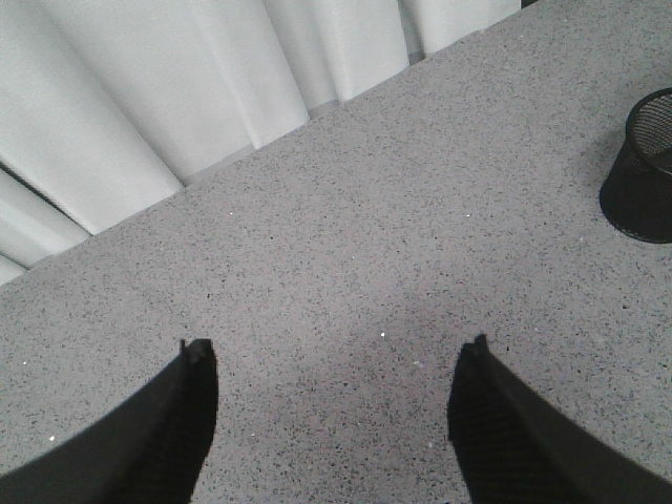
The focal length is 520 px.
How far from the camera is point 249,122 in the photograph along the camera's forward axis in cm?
52.7

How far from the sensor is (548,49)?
1.879ft

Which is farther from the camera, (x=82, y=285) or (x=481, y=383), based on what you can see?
(x=82, y=285)

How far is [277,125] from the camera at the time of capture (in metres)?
0.555

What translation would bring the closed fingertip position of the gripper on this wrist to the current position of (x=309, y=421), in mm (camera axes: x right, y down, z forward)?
(-22, 119, 300)

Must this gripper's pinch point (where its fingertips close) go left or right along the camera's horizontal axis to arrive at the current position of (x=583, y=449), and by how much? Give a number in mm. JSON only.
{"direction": "right", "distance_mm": 36}

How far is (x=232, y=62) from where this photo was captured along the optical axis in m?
0.455

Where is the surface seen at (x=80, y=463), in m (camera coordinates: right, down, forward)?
(-0.033, 0.030, 0.068)

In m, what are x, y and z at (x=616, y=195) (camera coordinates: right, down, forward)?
(0.236, -0.030, 0.441)

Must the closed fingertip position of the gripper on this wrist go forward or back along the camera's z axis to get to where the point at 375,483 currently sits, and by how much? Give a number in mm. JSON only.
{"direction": "forward", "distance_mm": 270}

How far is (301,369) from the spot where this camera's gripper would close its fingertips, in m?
0.335

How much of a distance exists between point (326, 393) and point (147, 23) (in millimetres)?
335

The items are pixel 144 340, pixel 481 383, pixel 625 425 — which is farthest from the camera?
pixel 144 340

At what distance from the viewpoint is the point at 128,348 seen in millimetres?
475

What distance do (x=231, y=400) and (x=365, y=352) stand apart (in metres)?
0.120

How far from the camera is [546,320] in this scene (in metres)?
0.426

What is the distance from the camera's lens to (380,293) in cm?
46.1

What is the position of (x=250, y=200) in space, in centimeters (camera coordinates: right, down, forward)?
(-9.0, -3.2, 53.7)

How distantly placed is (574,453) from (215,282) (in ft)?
1.464

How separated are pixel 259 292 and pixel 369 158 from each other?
0.179 metres

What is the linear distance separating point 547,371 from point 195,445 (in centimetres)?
36.9

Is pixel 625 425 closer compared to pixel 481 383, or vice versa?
pixel 481 383

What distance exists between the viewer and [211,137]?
539 mm

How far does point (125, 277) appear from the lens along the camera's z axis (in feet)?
1.683

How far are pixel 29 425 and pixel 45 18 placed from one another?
0.337 m

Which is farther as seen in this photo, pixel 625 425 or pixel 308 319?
pixel 308 319

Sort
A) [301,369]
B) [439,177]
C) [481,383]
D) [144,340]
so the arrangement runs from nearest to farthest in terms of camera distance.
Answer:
[481,383]
[301,369]
[144,340]
[439,177]
